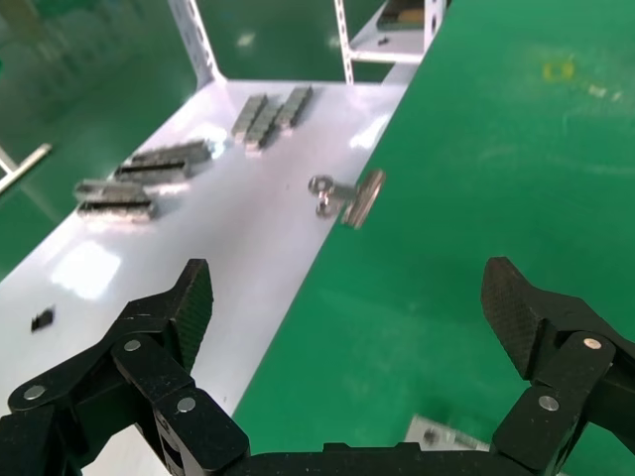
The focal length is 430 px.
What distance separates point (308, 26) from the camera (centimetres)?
roughly 262.5cm
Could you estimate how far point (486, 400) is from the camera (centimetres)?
roughly 24.8cm
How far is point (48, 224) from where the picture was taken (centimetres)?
roughly 179.7cm
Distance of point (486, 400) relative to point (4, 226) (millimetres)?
roughly 2163mm
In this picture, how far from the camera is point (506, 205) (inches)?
roughly 13.8in
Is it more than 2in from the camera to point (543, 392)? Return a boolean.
true
